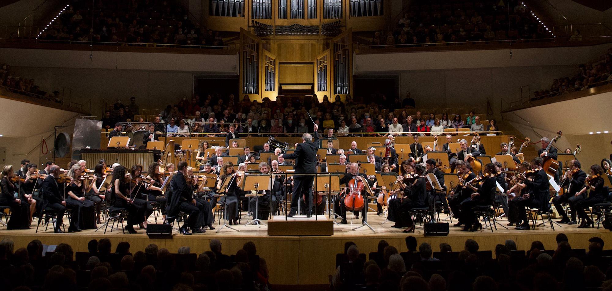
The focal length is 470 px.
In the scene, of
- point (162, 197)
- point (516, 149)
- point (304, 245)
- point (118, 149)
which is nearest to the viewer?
point (304, 245)

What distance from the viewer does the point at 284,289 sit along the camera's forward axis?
6199 millimetres

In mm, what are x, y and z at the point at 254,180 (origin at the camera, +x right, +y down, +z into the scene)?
(-803, 550, 7309)

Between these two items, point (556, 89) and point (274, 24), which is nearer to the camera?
point (556, 89)

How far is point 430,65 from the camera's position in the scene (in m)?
15.8

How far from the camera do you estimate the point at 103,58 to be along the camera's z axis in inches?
609

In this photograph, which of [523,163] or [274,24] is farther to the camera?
[274,24]

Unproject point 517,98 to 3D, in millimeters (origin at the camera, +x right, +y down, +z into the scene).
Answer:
(7330, -1614, 16234)

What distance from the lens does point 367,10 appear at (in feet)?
57.6

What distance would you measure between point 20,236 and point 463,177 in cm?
661

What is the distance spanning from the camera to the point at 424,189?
7.08 meters

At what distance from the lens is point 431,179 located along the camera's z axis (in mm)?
7289

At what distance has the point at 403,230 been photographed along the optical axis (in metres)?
6.93

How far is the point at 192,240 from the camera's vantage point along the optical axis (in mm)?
6492

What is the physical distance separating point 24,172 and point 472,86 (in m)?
13.8

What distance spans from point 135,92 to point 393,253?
14.1m

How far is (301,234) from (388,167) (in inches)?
135

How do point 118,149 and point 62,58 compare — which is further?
point 62,58

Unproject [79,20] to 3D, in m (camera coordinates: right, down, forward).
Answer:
(-7.70, -4.24, 15.92)

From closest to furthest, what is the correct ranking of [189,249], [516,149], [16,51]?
[189,249], [516,149], [16,51]

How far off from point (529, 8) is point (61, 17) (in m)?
16.3

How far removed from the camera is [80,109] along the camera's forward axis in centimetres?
1527

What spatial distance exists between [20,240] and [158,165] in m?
2.13
